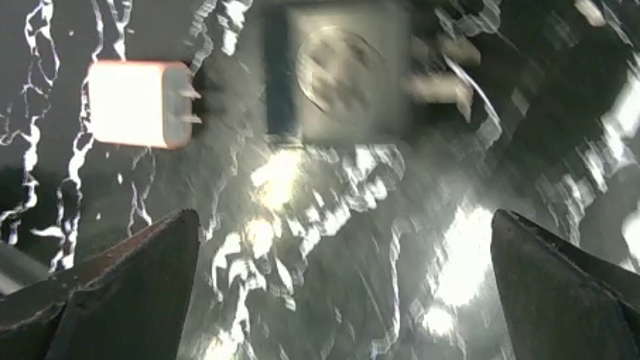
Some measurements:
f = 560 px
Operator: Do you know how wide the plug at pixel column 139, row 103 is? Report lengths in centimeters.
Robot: 5.0 centimeters
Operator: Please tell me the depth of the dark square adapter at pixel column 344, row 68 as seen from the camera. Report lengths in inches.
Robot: 10.5 inches
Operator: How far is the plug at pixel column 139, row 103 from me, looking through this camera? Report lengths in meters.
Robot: 0.271 meters
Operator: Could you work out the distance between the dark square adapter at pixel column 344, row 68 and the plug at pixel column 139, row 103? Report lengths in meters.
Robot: 0.102 meters
